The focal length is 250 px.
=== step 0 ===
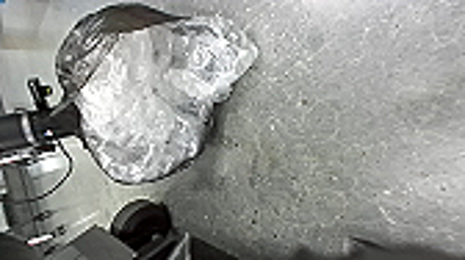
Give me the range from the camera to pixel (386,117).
27.9 centimetres
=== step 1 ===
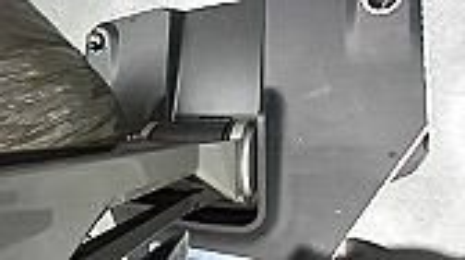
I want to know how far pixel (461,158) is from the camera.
55.3 centimetres
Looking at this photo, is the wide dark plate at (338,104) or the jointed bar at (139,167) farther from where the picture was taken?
the wide dark plate
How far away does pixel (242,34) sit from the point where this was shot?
47.0 centimetres
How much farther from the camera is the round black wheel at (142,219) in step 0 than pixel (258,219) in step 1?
20.5 centimetres
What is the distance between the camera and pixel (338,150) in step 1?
36.0 centimetres
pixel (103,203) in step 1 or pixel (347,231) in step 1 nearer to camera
pixel (103,203) in step 1
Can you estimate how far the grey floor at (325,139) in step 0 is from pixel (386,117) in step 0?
7.5 centimetres
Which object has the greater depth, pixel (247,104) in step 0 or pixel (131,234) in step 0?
pixel (131,234) in step 0
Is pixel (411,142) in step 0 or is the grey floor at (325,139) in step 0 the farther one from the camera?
the grey floor at (325,139) in step 0
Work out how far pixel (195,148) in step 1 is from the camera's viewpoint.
26.5 centimetres
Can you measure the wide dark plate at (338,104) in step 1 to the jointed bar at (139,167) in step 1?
29.4 centimetres
